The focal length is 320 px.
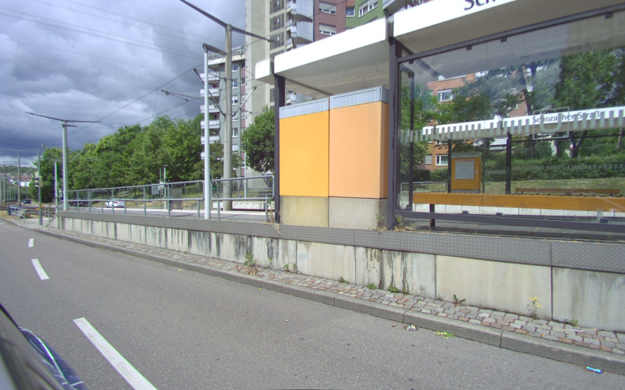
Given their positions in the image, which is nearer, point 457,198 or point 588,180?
point 457,198

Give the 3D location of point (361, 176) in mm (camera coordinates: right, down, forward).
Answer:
(789, -253, 4783)

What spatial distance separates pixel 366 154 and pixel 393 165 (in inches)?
16.6

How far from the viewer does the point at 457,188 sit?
160 inches

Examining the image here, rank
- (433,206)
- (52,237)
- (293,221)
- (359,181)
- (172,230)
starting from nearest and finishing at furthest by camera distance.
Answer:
(433,206) → (359,181) → (293,221) → (172,230) → (52,237)

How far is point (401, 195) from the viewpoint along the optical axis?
15.2 feet

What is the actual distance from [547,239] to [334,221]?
2714mm

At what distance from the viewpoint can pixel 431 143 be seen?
4.33 metres

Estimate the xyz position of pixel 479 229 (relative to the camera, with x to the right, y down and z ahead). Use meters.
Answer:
(2.18, 0.44, 4.11)

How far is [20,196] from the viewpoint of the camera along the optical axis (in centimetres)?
5834

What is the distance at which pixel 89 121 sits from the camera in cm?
3690

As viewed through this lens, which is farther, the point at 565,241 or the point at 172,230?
the point at 172,230

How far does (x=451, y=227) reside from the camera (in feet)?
13.8

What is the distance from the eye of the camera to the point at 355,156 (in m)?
4.82

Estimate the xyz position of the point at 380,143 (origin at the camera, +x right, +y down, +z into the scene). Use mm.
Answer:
(1030, -692, 4591)

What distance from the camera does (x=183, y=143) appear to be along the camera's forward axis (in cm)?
6150

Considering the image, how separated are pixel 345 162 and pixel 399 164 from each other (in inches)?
31.7

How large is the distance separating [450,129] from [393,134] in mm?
766

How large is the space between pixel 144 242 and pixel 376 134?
308 inches

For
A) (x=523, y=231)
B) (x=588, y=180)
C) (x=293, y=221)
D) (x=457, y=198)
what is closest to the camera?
(x=523, y=231)

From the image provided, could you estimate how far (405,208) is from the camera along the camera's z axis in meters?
4.42

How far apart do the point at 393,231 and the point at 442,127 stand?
4.76 feet

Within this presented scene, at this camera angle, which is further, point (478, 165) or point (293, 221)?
point (478, 165)
